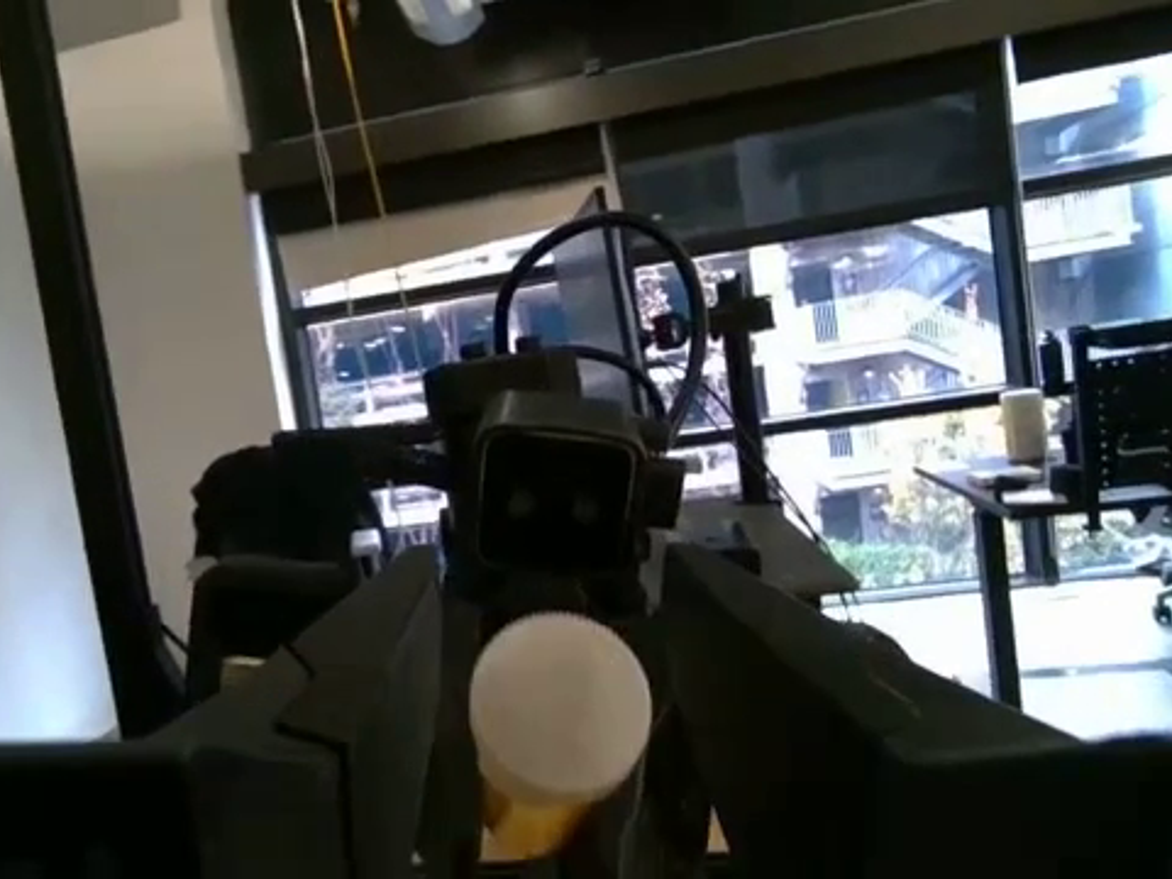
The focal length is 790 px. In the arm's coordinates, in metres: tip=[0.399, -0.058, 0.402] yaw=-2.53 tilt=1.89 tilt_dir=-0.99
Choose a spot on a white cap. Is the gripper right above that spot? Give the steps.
White cap: pixel (560, 711)
Spot straight below the gripper: (578, 707)
Gap right in the image ≈ -0.002 m
Gap up in the image ≈ 0.002 m
Image right, in the arm's axes = (cos(yaw), sin(yaw)) = (cos(-2.53), sin(-2.53)) = (-0.819, -0.574)
Image up, in the arm's axes = (-sin(yaw), cos(yaw)) = (0.574, -0.819)
Move = gap right × image right + gap up × image up = -0.002 × (-0.819, -0.574) + 0.002 × (0.574, -0.819) = (0.003, 0.000) m
New position = tip + move = (0.399, -0.058) + (0.003, 0.000) = (0.402, -0.058) m
Distance to move = √(0.003² + 0.000²) = 0.003 m
Lined up (within 0.02 m)? 0.003 < 0.02, so yes
